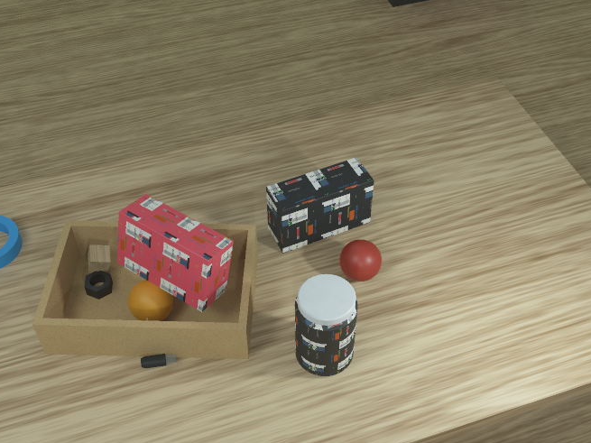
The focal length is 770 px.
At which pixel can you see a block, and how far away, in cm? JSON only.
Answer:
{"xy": [98, 258], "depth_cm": 119.5}

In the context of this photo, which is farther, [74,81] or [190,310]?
[74,81]

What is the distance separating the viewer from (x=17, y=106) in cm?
253.2

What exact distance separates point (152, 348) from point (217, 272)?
0.490ft

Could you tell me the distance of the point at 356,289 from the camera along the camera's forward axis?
1218mm

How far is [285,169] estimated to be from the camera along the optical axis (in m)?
1.407

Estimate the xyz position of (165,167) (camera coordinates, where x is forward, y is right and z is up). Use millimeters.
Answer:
(1411, -236, 98)

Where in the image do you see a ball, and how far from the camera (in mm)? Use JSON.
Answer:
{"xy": [360, 260], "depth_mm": 1181}

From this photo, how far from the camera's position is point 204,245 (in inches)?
42.35

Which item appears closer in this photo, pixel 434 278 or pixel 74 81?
pixel 434 278

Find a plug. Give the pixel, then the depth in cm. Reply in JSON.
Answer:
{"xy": [158, 360], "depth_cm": 111.3}

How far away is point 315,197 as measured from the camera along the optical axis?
47.84 inches

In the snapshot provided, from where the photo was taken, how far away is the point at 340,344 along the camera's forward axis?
105.1 cm

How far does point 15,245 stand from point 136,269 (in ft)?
0.814

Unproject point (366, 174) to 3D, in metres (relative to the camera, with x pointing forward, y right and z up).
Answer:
(1.250, 0.115, 0.076)

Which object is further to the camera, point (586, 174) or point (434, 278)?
point (586, 174)

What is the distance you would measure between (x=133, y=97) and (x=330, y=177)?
4.858 ft

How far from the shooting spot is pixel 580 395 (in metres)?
1.794

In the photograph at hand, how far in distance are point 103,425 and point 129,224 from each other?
282 mm

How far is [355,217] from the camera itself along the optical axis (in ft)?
4.224
